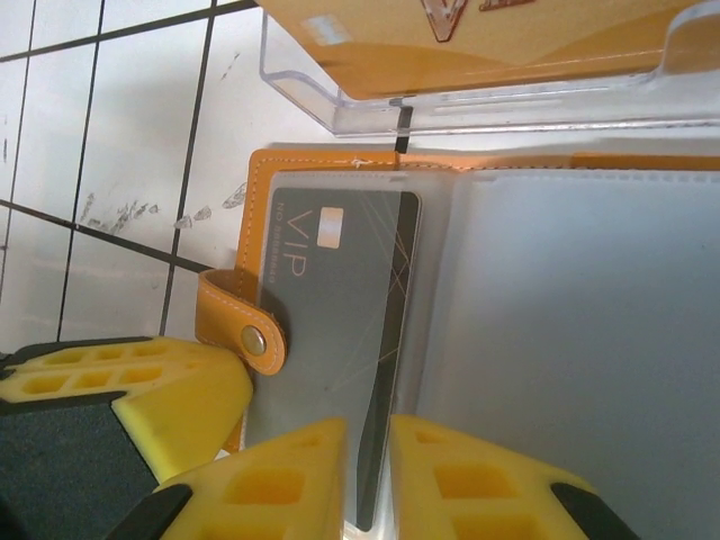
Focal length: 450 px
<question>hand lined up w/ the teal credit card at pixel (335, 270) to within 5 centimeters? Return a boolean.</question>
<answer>True</answer>
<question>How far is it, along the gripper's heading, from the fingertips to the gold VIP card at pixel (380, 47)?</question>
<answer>About 4.6 centimeters.</answer>
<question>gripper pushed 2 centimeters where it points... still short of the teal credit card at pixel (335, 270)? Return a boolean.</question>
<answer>True</answer>
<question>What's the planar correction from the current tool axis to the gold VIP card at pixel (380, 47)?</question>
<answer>0.3 centimeters right / 7.4 centimeters up.</answer>
